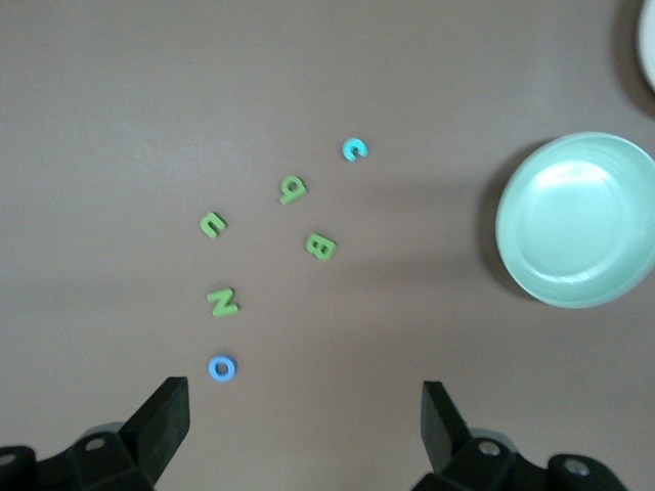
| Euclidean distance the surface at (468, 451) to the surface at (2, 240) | 55.8 centimetres. |
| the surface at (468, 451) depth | 10.5 centimetres. |
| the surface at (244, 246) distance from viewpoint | 47.1 centimetres. |
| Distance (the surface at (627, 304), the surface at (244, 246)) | 48.4 centimetres. |
